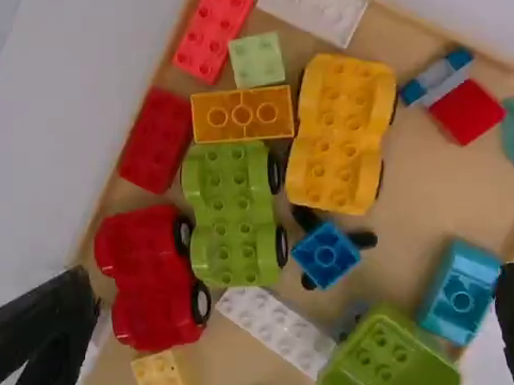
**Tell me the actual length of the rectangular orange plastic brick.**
6.5 cm

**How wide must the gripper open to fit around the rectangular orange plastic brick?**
3.2 cm

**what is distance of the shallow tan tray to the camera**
27.3 cm

